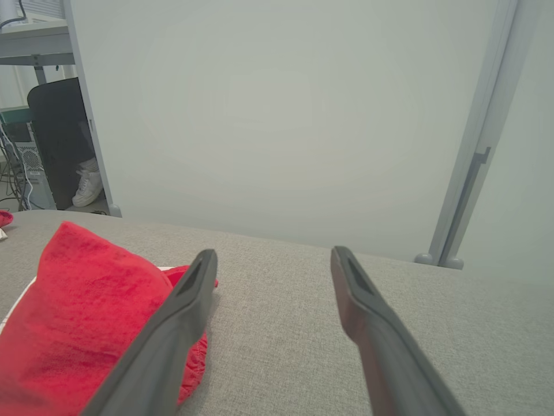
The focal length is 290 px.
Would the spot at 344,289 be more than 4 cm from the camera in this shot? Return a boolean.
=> True
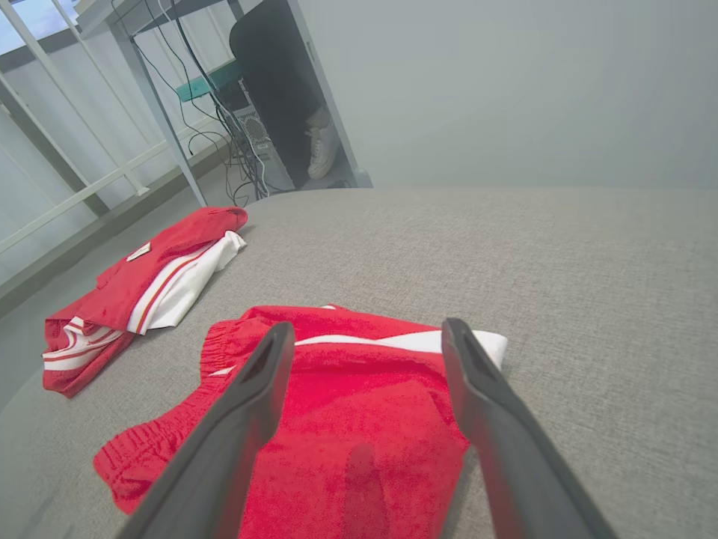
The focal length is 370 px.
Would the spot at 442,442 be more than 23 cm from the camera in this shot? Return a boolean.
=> False
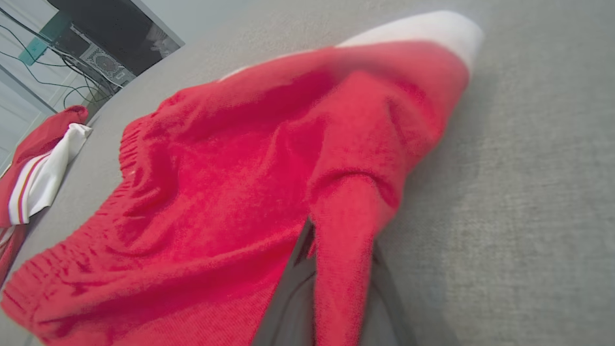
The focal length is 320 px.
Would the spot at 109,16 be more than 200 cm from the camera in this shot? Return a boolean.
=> False
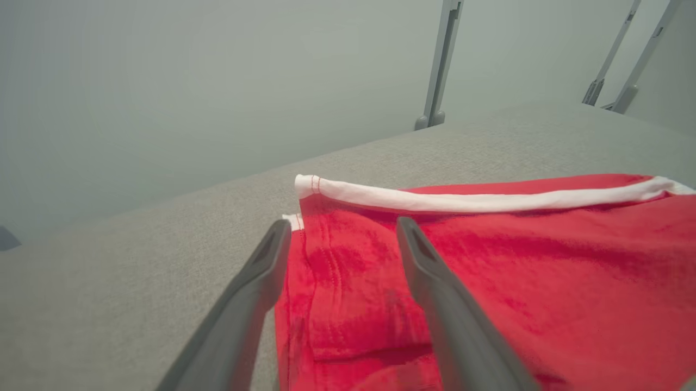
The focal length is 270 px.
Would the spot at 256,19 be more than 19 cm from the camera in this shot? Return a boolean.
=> True
